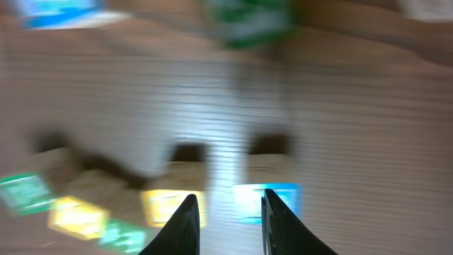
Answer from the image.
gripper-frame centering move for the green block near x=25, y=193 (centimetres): left 12.8 and down 2.9
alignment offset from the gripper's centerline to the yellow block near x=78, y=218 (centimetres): left 9.7 and down 4.6
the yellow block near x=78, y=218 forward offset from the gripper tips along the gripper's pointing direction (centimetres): 3.9
